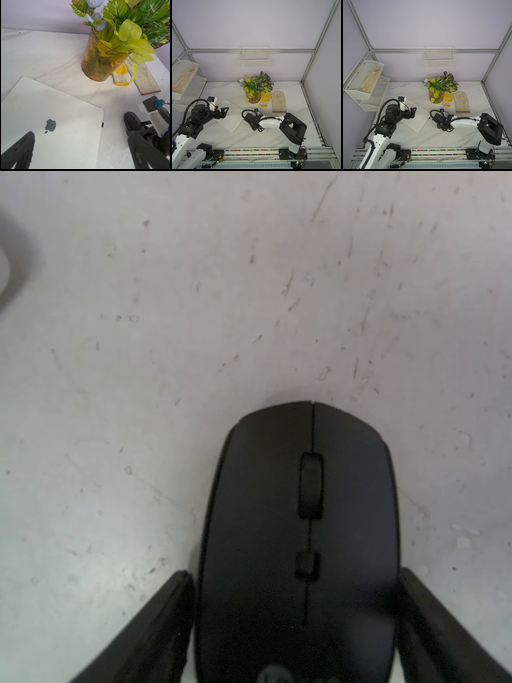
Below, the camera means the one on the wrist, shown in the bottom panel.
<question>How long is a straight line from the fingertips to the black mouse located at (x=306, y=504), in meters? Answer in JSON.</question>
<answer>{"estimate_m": 0.032}</answer>
